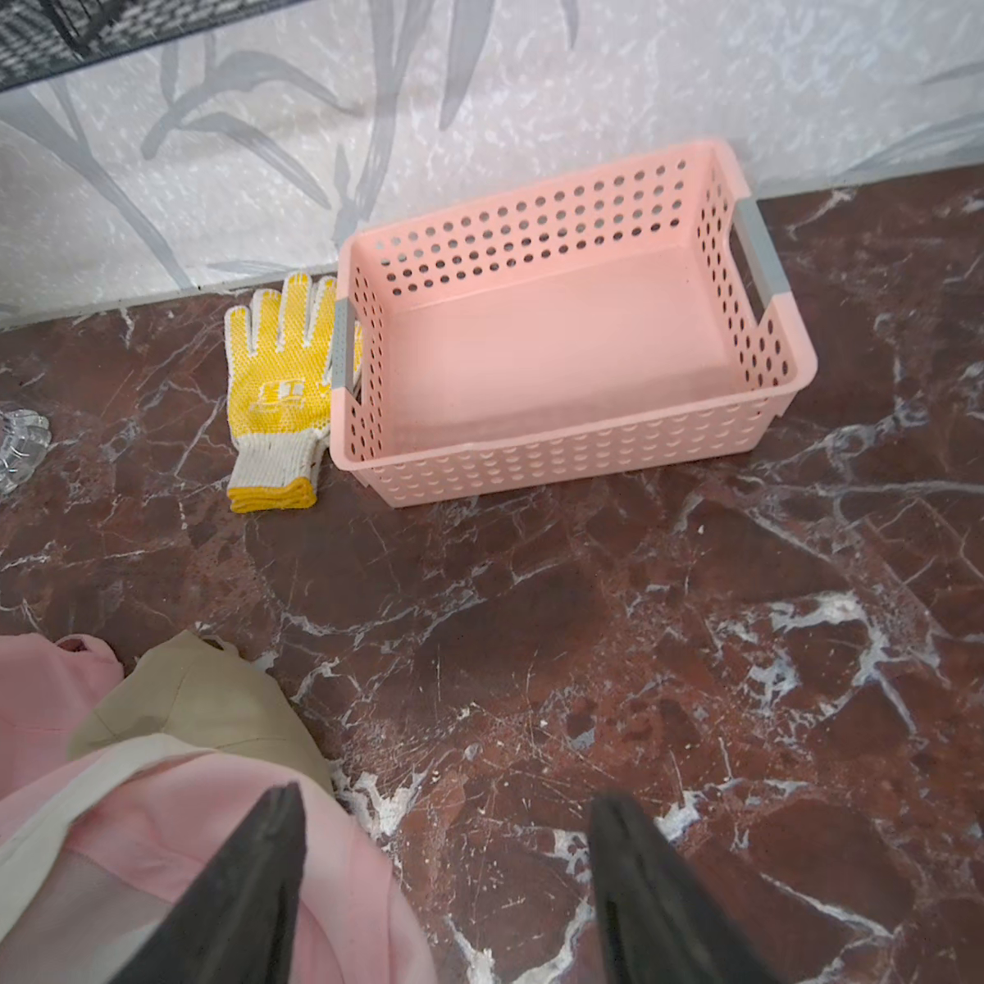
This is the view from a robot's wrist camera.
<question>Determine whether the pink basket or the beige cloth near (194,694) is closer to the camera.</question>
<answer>the beige cloth</answer>
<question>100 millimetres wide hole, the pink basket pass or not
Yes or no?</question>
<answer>no</answer>
